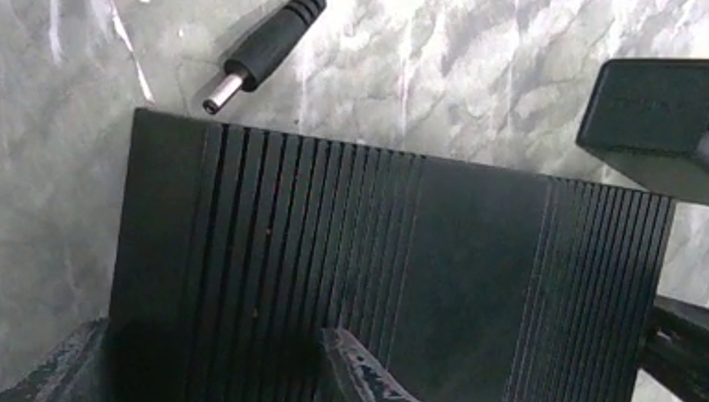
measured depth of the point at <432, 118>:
20 centimetres
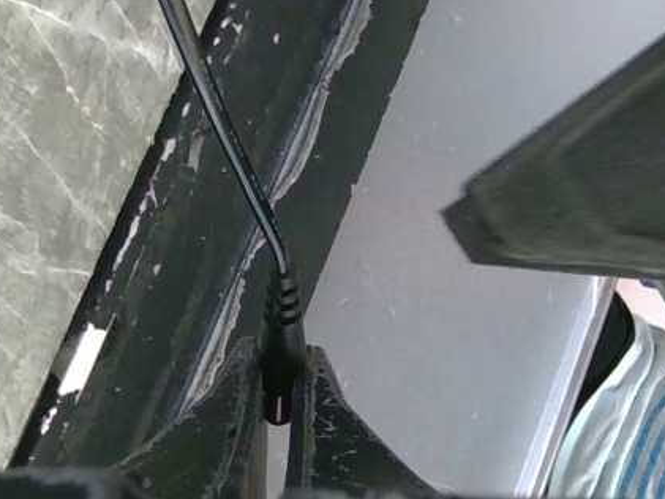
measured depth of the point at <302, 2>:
32 centimetres
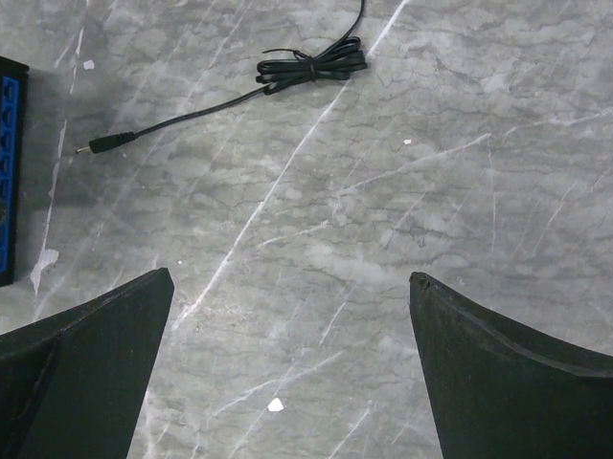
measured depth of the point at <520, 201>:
24 centimetres
